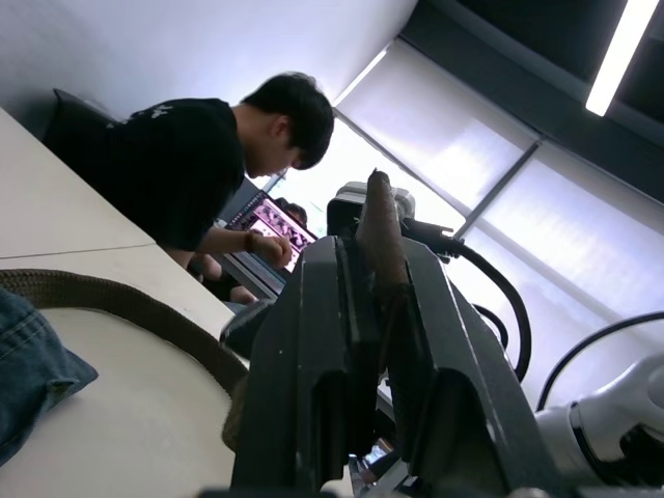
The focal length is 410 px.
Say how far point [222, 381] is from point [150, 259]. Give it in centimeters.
24.8 cm.
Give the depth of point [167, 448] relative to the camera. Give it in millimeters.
271 mm.
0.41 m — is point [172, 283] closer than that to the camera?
No.
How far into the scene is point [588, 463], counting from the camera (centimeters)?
27.8 cm.
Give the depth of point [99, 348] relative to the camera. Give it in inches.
11.6 in.
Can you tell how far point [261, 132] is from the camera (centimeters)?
99.7 cm.
